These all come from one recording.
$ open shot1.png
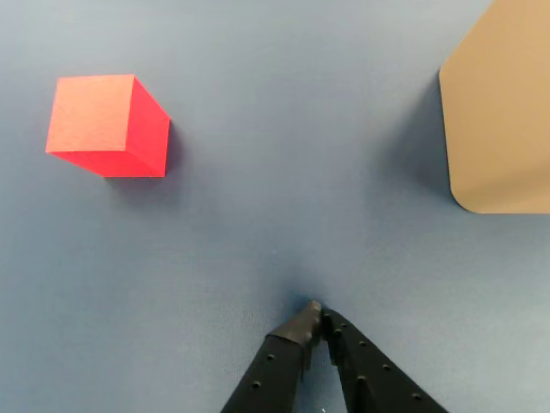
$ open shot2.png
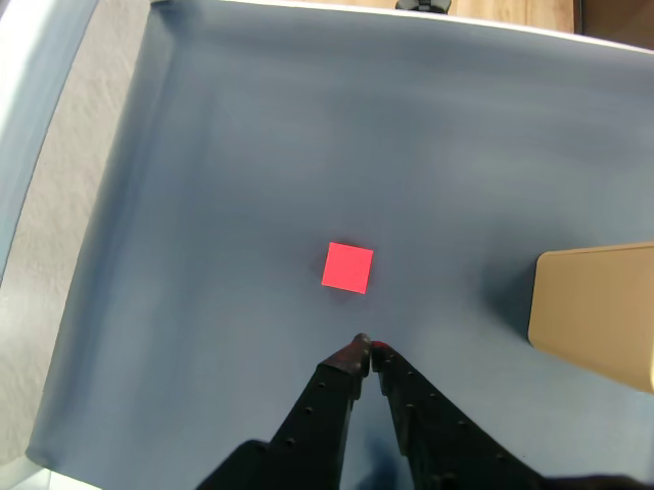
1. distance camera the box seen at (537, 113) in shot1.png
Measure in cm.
10.1 cm
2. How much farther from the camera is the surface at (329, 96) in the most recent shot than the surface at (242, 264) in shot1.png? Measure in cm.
6.9 cm
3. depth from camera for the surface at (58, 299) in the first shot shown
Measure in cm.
15.3 cm
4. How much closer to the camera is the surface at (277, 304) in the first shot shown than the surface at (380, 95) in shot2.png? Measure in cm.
7.0 cm
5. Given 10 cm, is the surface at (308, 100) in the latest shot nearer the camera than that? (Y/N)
N
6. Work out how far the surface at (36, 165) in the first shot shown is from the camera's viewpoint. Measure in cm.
17.0 cm
